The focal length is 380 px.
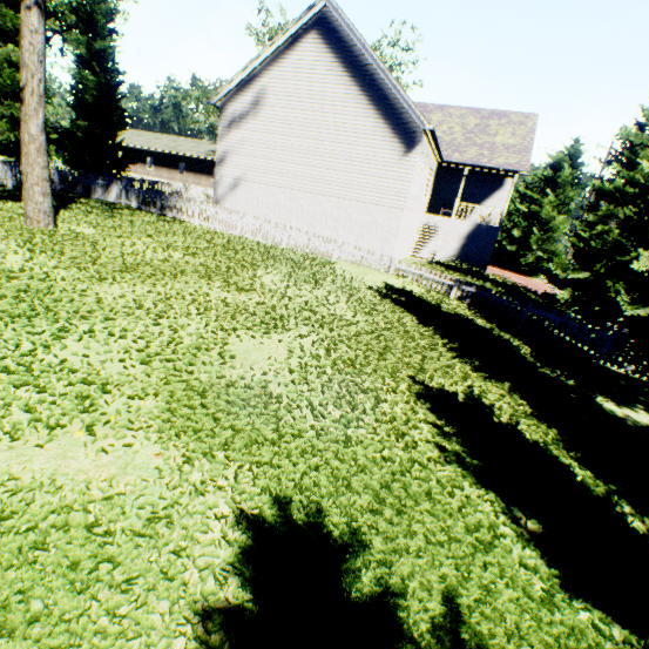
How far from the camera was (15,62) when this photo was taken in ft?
82.0

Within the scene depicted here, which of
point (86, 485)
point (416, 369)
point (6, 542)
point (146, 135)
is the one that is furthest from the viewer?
point (146, 135)

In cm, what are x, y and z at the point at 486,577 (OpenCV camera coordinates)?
(165, 260, 389)

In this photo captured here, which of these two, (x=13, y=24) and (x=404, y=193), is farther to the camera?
(x=13, y=24)

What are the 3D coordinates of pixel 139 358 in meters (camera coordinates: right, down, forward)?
(-2.79, 0.51, 5.53)

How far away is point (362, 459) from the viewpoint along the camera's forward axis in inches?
192

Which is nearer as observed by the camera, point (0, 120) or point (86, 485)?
point (86, 485)

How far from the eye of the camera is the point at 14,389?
14.2 ft

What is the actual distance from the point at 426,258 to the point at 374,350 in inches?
732

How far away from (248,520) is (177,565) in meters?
0.75

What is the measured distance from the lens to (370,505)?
415cm

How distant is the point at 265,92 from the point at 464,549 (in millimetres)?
19914

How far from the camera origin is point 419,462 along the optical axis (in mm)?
5204

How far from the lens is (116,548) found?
9.73 ft

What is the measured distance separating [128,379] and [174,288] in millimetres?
4136

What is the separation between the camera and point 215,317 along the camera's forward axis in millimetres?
7728

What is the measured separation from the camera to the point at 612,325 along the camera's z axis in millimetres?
15325

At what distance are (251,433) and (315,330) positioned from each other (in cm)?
410

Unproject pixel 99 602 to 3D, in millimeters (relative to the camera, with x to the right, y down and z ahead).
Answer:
(-1648, 2031, 2655)

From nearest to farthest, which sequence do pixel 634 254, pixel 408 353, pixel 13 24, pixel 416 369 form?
pixel 416 369
pixel 408 353
pixel 634 254
pixel 13 24

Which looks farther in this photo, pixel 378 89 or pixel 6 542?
pixel 378 89

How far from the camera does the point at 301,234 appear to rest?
17.3m

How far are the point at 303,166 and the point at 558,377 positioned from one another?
14009 millimetres
